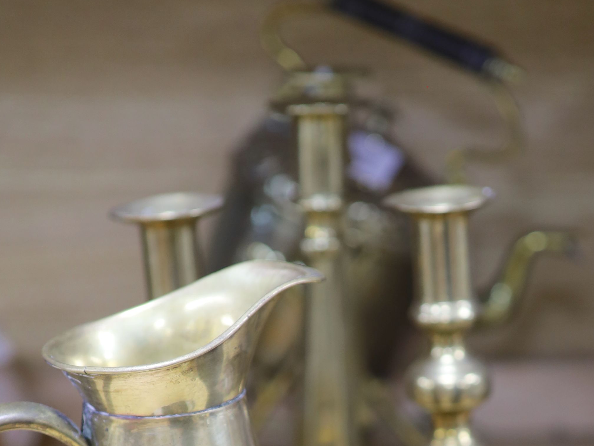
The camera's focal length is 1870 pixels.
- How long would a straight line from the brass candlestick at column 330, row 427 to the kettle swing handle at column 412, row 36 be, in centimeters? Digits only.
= 22.5
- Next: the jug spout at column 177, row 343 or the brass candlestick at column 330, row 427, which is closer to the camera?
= jug spout
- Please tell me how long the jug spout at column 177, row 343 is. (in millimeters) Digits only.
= 97
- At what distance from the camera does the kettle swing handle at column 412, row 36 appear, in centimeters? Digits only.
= 99.1
